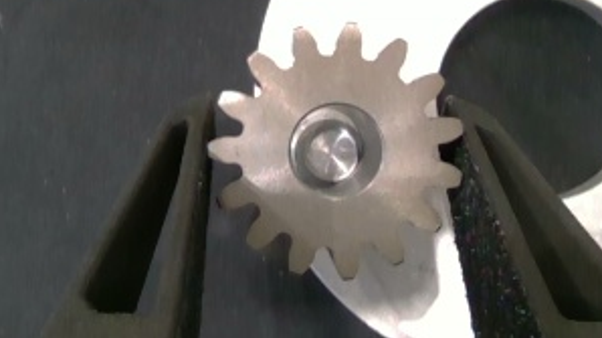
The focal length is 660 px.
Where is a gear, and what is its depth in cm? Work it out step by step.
Position in the image: (336, 152)
Endpoints: (220, 197), (424, 113)
Span in the image = √((424 − 220)² + (197 − 113)²) = 221 px
True span ≈ 3.7 cm
Distance from the camera = focal length × true span ÷ span in the image = 660 × 3.7 ÷ 221 = 11.0 cm
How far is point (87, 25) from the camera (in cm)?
16.9
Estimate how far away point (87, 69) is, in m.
0.169
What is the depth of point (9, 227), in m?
0.169
